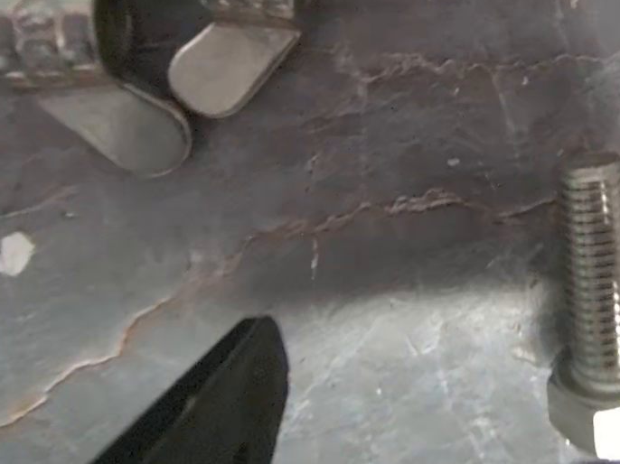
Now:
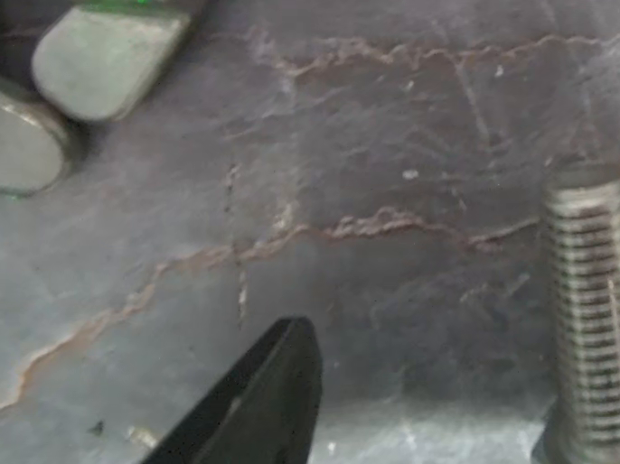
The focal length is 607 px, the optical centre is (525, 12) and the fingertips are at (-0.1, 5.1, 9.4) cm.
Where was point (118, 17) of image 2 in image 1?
[246, 33]
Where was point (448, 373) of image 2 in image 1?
[477, 326]
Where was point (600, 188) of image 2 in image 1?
[603, 167]
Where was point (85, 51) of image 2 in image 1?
[214, 59]
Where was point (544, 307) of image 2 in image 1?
[555, 268]
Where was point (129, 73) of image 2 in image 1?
[246, 78]
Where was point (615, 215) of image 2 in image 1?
[613, 188]
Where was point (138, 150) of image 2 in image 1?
[238, 140]
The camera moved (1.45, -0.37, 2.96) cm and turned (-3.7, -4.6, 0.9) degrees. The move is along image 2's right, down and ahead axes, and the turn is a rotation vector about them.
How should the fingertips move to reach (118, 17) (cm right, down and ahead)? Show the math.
In image 1: (246, 33)
Lens distortion: small
Corrected for the turn = (246, 33) rotated by (3.7, 4.6, -0.9) degrees = (303, -2)
Parallax in x = 303 - 118 = 185 px
Pixels from centre = 303 - 525 = -222 px
Depth = (focal length * move right - pixels from centre * move ahead) / parallax = (607 * 1.45 - (-222) * 2.96) / 185 = (880.15 - (-657.12)) / 185 = 1537.27 / 185 = 8.3 cm
Right of the camera = (x - centre x) * depth / focal length = (118 - 525) * 8.3 / 607 = -5.6 cm
Down from the camera = (y - centre y) * depth / focal length = (17 - 12) * 8.3 / 607 = 0.1 cm
From the fingertips = (right, down, depth) - fingertips = (-5.6, 0.1, 8.3) - (-0.1, 5.1, 9.4) = (-5.5, -5.0, -1.1) cm
Between the fingers? no
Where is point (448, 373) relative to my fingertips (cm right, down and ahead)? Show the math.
In image 1: (477, 326)
Lens distortion: small
Corrected for the turn = (477, 326) rotated by (3.7, 4.6, -0.9) degrees = (531, 277)
Parallax in y = 277 - 373 = -96 px
Pixels from centre = 277 - 12 = 265 px
Depth = (focal length * move down - pixels from centre * move ahead) / parallax = (607 * (-0.37) - 265 * 2.96) / (-96) = (-224.59 - 784.4) / (-96) = -1008.99 / (-96) = 10.5 cm
Right of the camera: about -1.3 cm
Down from the camera: about 5.9 cm
From the fingertips = (right, down, depth) - fingertips = (-1.3, 5.9, 10.5) - (-0.1, 5.1, 9.4) = (-1.2, 0.8, 1.1) cm
Between the fingers? maybe
